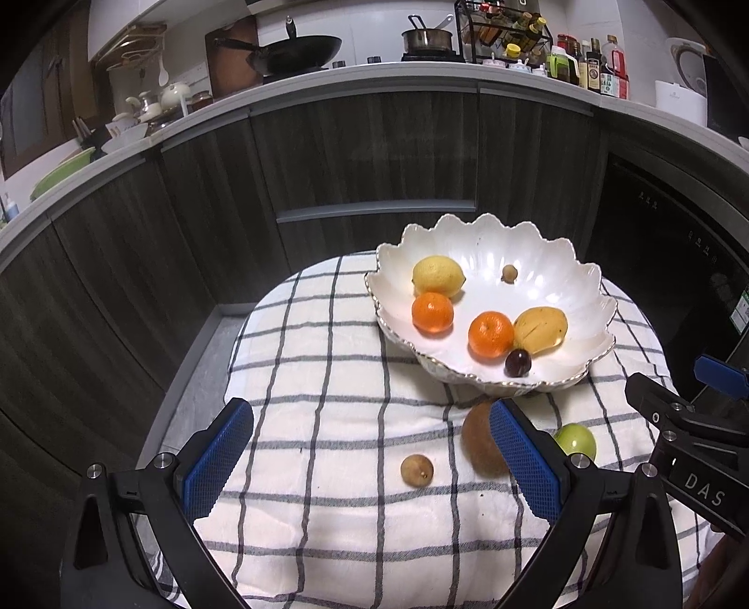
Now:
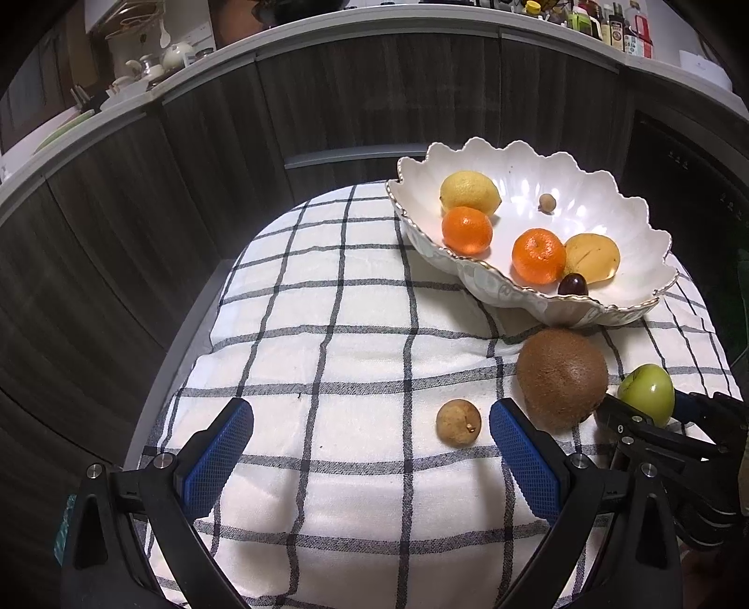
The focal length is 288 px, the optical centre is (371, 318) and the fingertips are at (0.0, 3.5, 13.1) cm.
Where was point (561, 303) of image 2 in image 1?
[493, 387]
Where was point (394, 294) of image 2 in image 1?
[372, 369]
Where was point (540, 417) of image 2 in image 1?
[477, 467]
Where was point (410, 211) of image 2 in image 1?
[384, 300]
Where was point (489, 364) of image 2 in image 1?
[442, 427]
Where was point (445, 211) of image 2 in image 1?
[417, 293]
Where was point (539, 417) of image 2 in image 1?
[476, 468]
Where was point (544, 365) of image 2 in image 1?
[478, 432]
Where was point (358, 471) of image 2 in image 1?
[345, 504]
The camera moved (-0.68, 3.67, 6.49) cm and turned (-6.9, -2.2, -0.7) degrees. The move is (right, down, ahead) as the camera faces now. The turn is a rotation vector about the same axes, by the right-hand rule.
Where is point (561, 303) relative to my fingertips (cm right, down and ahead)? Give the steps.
Same point in image 1: (493, 387)
Lens distortion: too large to triangulate
Estimated depth ≈ 13.7 cm
Right of the camera ≈ 10.7 cm
Down from the camera ≈ -0.8 cm
From the fingertips = (right, down, depth) − fingertips = (10.7, -0.8, 13.7) − (0.0, 3.5, 13.1) = (10.7, -4.3, 0.6) cm
Would closing now pinch that exact spot? no
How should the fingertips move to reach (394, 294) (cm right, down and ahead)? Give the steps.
Same point in image 1: (372, 369)
Lens distortion: small
Corrected for the turn = (372, 369) rotated by (6.9, 2.2, 0.7) degrees = (383, 334)
Parallax in y = 334 − 294 = 40 px
Pixels from centre = 334 − 318 = 16 px
Depth = (focal length × move down − pixels from centre × move ahead) ÷ parallax = (288 × 3.67 − 16 × 6.49) ÷ 40 = (1056.96 − 103.84) ÷ 40 = 953.12 ÷ 40 = 23.8 cm
Right of the camera = (x − centre x) × depth ÷ focal length = (394 − 371) × 23.8 ÷ 288 = 1.9 cm
Down from the camera = (y − centre y) × depth ÷ focal length = (294 − 318) × 23.8 ÷ 288 = -2.0 cm
From the fingertips = (right, down, depth) − fingertips = (1.9, -2.0, 23.8) − (0.0, 3.5, 13.1) = (1.9, -5.5, 10.7) cm
Would closing now pinch that exact spot? no
